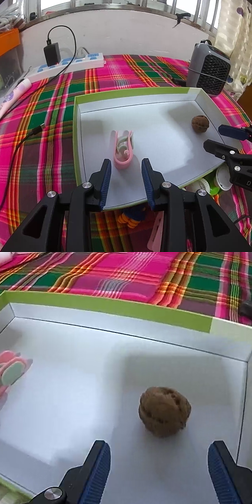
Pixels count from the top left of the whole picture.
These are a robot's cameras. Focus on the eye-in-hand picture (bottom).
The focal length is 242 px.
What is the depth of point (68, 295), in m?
0.191
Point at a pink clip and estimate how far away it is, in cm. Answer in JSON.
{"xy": [2, 374], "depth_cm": 15.9}
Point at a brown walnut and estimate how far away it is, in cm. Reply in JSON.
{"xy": [164, 411], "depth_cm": 13.1}
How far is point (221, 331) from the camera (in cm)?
17.3
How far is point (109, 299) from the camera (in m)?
0.184
